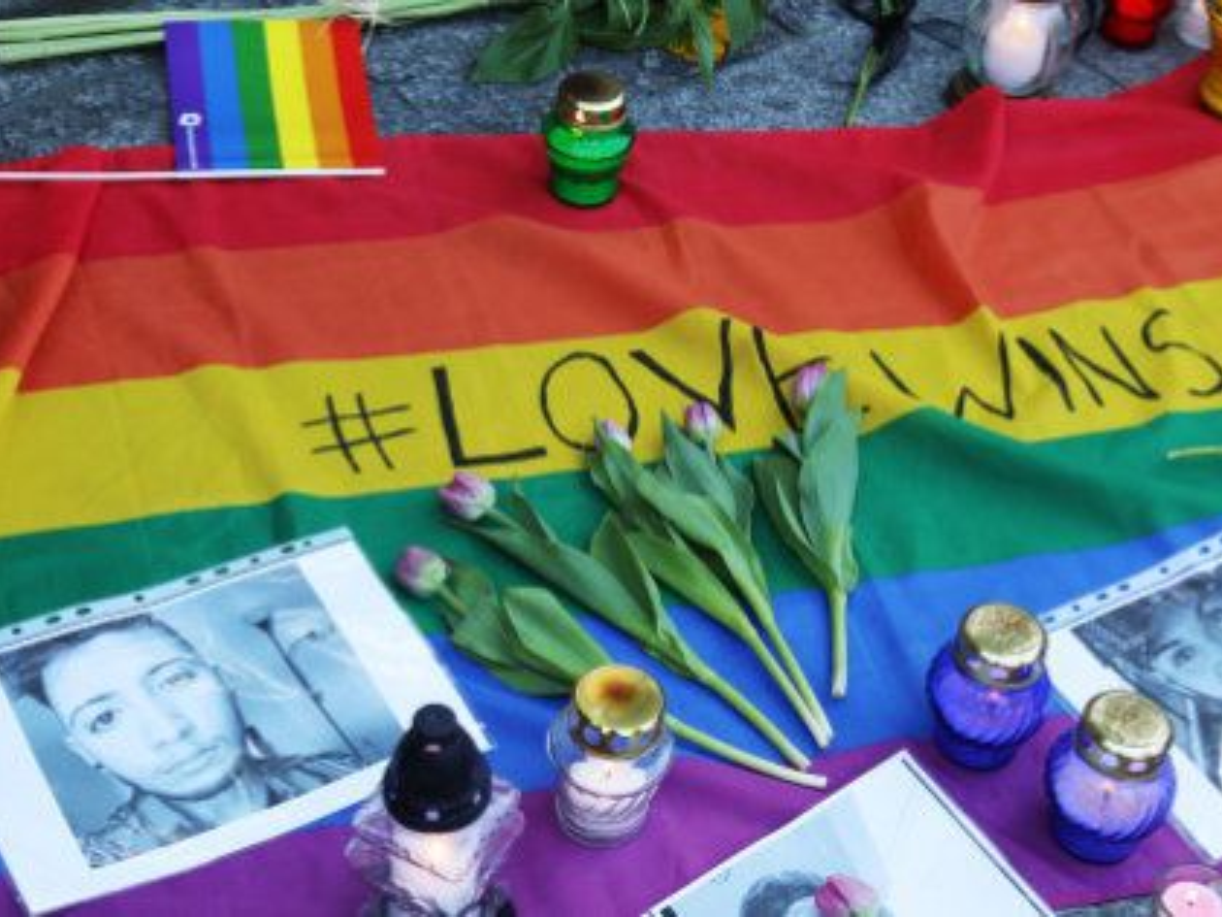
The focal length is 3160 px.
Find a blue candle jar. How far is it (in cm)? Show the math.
Pixel: (987, 688)
Opposite edges: (970, 767), (1008, 606)
Span in the image = √((1008 − 970)² + (767 − 606)²) = 165 px
True span ≈ 10.3 cm
Depth = focal length × true span ÷ span in the image = 3160 × 10.3 ÷ 165 = 197.3 cm
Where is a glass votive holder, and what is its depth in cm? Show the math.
Pixel: (609, 755)
Opposite edges: (592, 845), (624, 668)
Span in the image = √((624 − 592)² + (845 − 668)²) = 180 px
True span ≈ 10.8 cm
Depth = focal length × true span ÷ span in the image = 3160 × 10.8 ÷ 180 = 189.6 cm
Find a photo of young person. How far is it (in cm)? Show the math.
Pixel: (187, 717)
Opposite edges: (33, 743), (379, 700)
Span in the image = √((379 − 33)² + (743 − 700)²) = 349 px
True span ≈ 22.0 cm
Depth = focal length × true span ÷ span in the image = 3160 × 22.0 ÷ 349 = 199.2 cm
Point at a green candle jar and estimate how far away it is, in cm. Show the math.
Pixel: (589, 138)
Opposite edges: (583, 205), (592, 71)
Span in the image = √((592 − 583)² + (205 − 71)²) = 134 px
True span ≈ 10.2 cm
Depth = focal length × true span ÷ span in the image = 3160 × 10.2 ÷ 134 = 240.5 cm
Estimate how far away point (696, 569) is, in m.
2.10
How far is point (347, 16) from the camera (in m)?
2.63
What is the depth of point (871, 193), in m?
2.51
